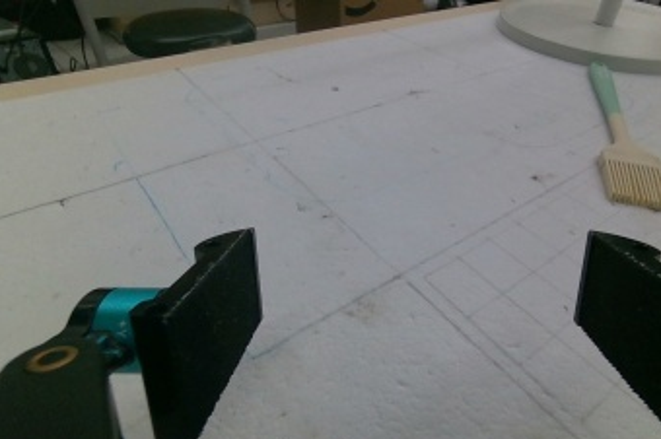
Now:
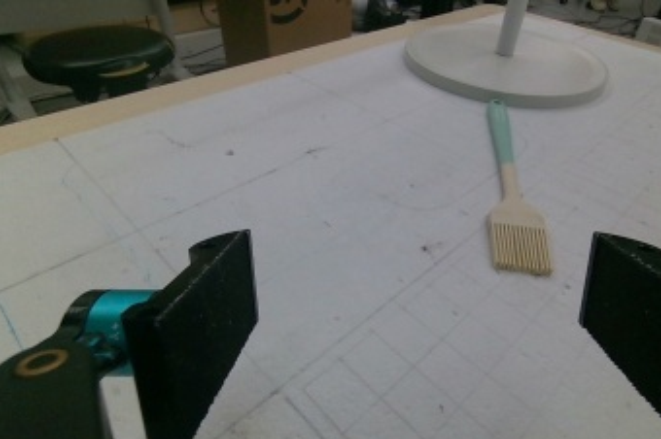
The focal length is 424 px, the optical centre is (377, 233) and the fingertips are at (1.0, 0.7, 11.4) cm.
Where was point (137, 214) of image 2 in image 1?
[254, 129]
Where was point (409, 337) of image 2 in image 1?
[526, 247]
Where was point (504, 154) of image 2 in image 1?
[611, 106]
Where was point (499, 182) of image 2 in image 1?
[607, 130]
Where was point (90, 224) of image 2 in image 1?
[213, 132]
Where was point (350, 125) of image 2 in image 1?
[449, 75]
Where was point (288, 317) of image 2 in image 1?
[404, 220]
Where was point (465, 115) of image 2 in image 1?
[565, 75]
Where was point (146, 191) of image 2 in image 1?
[261, 112]
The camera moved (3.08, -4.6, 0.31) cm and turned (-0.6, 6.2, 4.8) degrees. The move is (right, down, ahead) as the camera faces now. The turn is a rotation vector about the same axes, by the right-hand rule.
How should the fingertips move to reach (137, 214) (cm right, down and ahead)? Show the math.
Same point in image 1: (254, 129)
Lens distortion: small
Without the rotation = (254, 129) rotated by (0.6, -6.2, -4.8) degrees = (193, 133)
Shift in y = 133 - 214 = -81 px
Pixels from centre = 133 - 233 = -100 px
Depth = (focal length * move down - pixels from centre * move ahead) / shift = (424 * (-4.6) - (-100) * 0.31) / (-81) = (-1950.4 - (-31)) / (-81) = -1919.4 / (-81) = 23.7 cm
Right of the camera ~ -13.6 cm
Down from the camera ~ -1.1 cm
Offset = (right, down, depth) - fingertips = (-13.6, -1.1, 23.7) - (1.0, 0.7, 11.4) = (-14.6, -1.8, 12.3) cm
Between the fingers? no
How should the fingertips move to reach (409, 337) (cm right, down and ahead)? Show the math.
Same point in image 1: (526, 247)
Lens distortion: small
Without the rotation = (526, 247) rotated by (0.6, -6.2, -4.8) degrees = (477, 232)
Shift in y = 232 - 337 = -105 px
Pixels from centre = 232 - 233 = -1 px
Depth = (focal length * move down - pixels from centre * move ahead) / shift = (424 * (-4.6) - (-1) * 0.31) / (-105) = (-1950.4 - (-0.31)) / (-105) = -1950.09 / (-105) = 18.6 cm
Right of the camera = (x - centre x) * depth / focal length = (409 - 377) * 18.6 / 424 = 1.4 cm
Down from the camera = (y - centre y) * depth / focal length = (337 - 233) * 18.6 / 424 = 4.6 cm
Offset = (right, down, depth) - fingertips = (1.4, 4.6, 18.6) - (1.0, 0.7, 11.4) = (0.4, 3.9, 7.2) cm
Between the fingers? no
